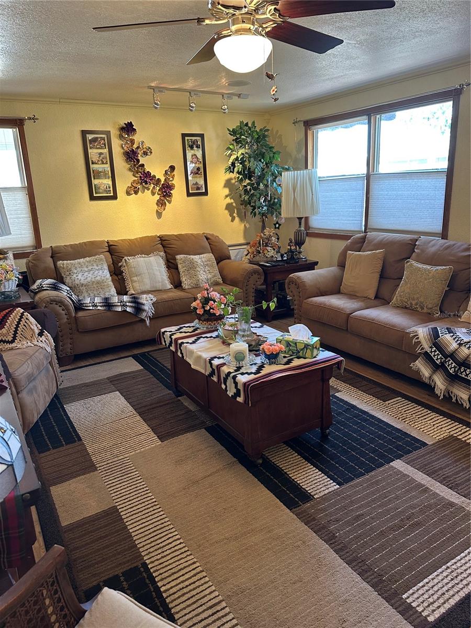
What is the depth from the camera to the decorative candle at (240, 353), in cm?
241.6
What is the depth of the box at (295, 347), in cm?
266.9
